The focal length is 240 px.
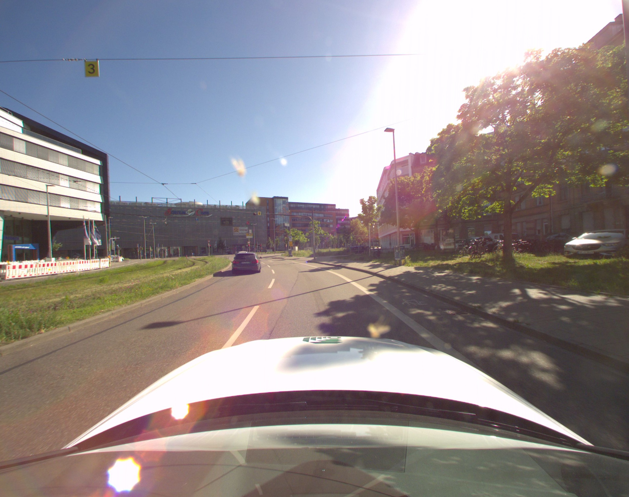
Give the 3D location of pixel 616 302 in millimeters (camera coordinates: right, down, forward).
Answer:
(5957, 1087, 4710)

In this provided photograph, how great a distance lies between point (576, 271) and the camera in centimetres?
746

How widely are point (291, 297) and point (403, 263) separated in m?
9.99

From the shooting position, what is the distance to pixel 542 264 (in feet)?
31.1

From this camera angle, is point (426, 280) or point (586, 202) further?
point (586, 202)

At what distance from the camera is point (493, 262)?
11.9 meters

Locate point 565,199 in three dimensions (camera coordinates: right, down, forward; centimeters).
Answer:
(2793, -529, 2671)

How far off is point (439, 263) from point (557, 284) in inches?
285

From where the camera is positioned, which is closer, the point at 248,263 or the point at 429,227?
the point at 248,263

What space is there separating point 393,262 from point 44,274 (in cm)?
2614

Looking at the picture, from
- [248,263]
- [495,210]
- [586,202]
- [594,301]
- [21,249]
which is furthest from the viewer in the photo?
[21,249]

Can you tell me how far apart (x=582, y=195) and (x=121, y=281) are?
4029cm

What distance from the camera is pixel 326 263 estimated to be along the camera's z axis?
22729 mm

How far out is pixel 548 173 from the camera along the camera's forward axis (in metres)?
12.1

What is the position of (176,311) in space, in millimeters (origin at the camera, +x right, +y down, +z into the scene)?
(-3637, 1630, 5996)

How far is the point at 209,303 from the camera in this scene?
678 centimetres

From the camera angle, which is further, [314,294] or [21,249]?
[21,249]

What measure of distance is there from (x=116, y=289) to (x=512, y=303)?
41.9 feet

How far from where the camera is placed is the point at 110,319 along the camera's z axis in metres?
5.40

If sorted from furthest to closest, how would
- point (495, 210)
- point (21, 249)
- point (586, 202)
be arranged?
1. point (21, 249)
2. point (586, 202)
3. point (495, 210)

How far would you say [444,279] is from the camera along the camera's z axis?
8725 millimetres

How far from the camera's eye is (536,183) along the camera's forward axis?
41.2 ft

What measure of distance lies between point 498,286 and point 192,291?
409 inches
